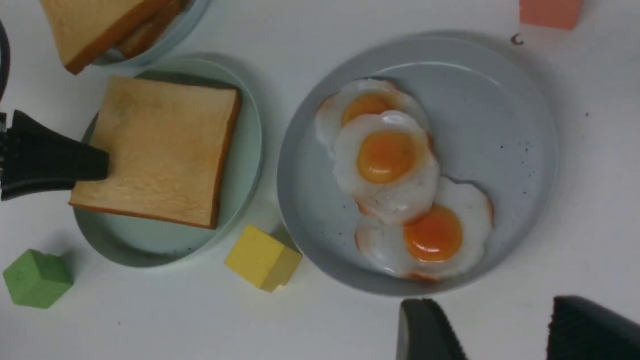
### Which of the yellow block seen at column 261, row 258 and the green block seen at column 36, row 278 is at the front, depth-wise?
The yellow block

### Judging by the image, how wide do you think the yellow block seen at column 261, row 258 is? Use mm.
~46 mm

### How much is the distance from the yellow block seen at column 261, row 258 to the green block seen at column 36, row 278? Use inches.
~8.1 in

